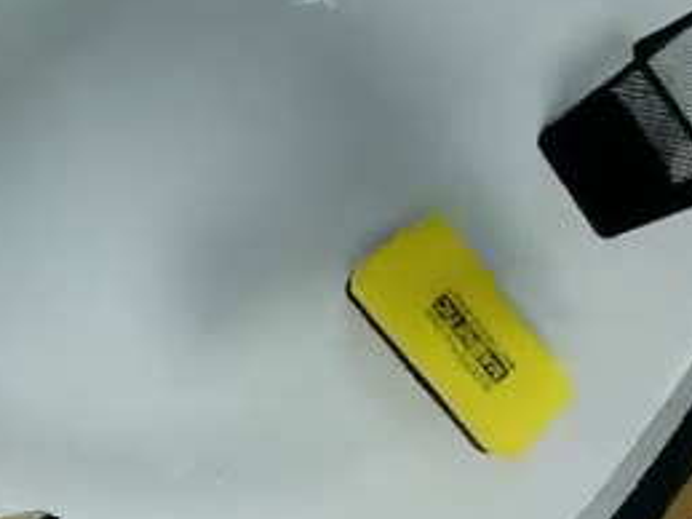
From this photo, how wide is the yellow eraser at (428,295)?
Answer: 5.2 centimetres
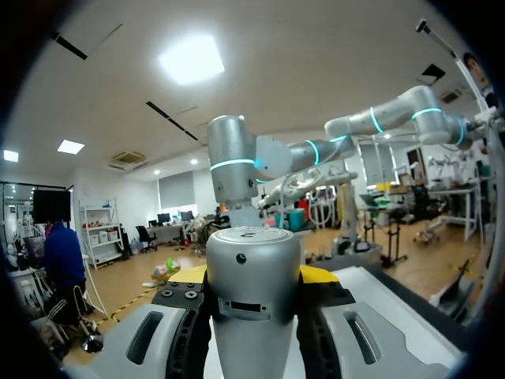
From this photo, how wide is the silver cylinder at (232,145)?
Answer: 9.5 centimetres
